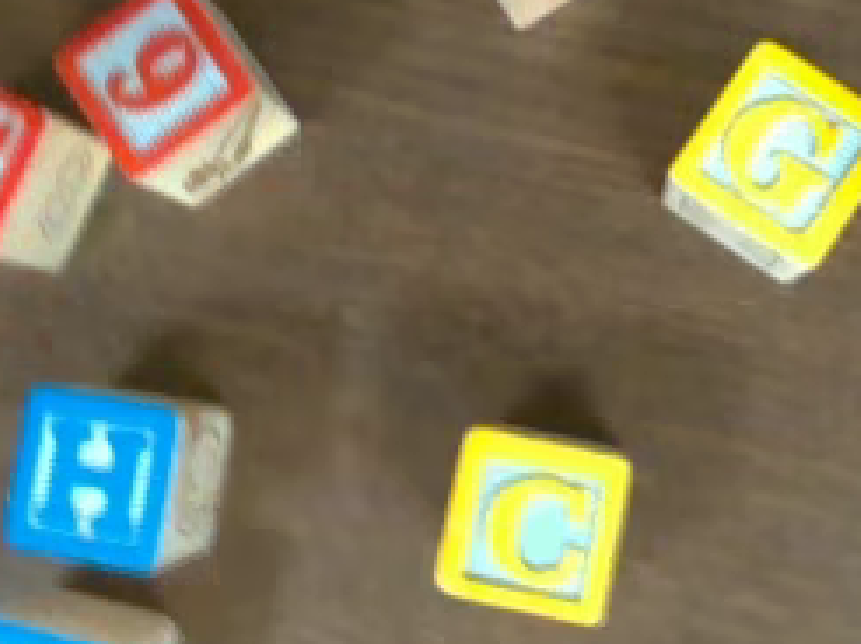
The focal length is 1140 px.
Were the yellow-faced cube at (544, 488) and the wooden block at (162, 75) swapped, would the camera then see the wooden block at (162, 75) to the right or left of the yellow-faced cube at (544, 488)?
Right.

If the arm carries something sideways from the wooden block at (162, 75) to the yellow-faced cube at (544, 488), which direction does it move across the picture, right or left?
Right.

